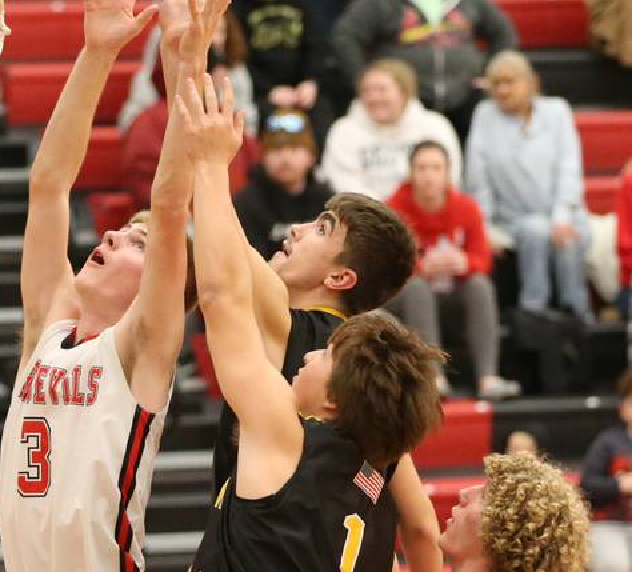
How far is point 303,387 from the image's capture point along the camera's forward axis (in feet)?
24.5

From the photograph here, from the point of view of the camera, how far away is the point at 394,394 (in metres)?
7.23

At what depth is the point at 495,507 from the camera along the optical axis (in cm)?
754

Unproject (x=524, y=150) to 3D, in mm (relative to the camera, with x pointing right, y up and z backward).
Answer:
(913, 595, -17160)

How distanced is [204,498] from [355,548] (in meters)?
8.14

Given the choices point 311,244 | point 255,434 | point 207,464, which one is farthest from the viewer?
point 207,464

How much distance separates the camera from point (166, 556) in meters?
15.1

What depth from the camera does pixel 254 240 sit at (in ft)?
51.0

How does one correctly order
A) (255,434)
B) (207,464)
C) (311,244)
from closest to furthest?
(255,434) → (311,244) → (207,464)

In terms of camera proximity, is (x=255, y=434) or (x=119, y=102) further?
(x=119, y=102)

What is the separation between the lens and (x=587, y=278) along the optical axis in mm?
17782

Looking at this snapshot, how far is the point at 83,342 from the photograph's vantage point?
8271mm

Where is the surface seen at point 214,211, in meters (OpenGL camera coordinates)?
(-0.19, 0.14, -7.45)

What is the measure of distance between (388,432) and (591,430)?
928 cm

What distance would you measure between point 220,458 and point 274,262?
558mm

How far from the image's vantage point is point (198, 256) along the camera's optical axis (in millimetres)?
7413

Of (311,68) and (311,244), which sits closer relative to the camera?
(311,244)

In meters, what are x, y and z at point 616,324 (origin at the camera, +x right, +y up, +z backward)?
(1.33, -0.17, -17.36)

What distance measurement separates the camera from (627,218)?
17.1 meters

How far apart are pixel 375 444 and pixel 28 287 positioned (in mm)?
1409

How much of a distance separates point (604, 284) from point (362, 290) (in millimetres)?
9195

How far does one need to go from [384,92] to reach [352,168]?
1.17ft

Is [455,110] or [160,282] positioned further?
[455,110]
